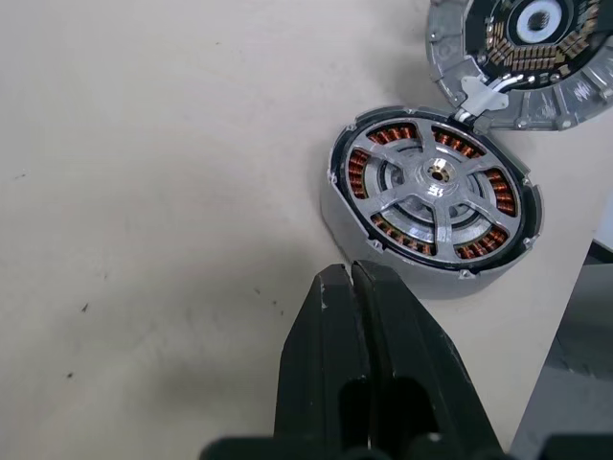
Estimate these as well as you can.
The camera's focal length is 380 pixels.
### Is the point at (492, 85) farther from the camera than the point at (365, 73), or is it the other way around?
The point at (365, 73).

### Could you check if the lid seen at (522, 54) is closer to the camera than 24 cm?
Yes.

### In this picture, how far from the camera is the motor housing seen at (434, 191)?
14.3 cm.

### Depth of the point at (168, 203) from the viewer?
14.3 cm.

